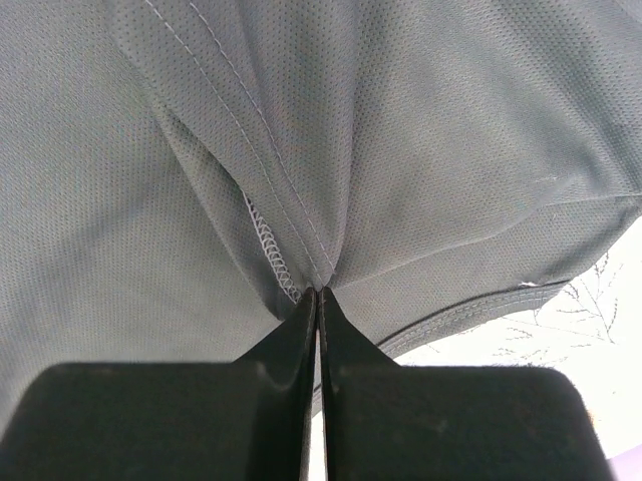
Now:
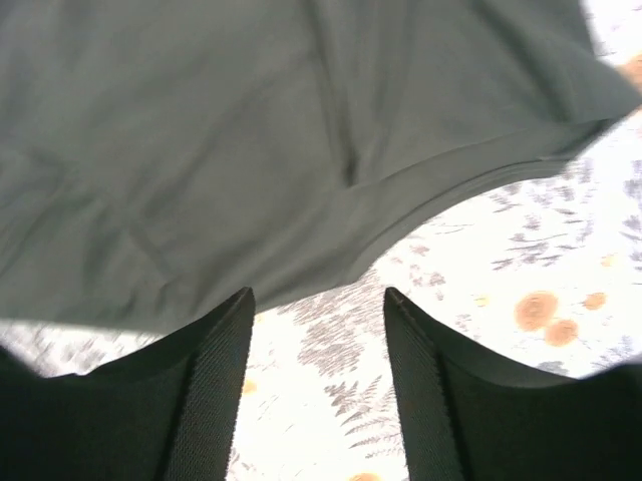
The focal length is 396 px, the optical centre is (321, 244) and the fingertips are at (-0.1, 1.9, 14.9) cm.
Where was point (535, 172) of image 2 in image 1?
[516, 305]
